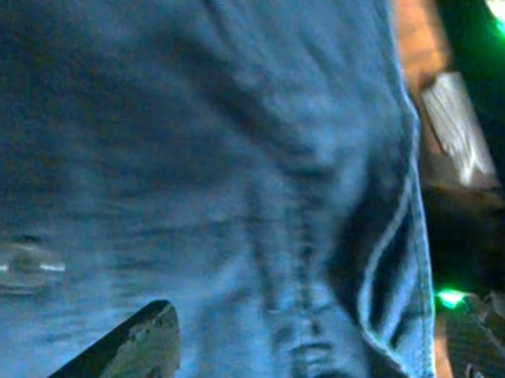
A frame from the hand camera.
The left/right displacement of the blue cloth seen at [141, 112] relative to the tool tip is 9 centimeters left.
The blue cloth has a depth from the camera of 23 centimeters.
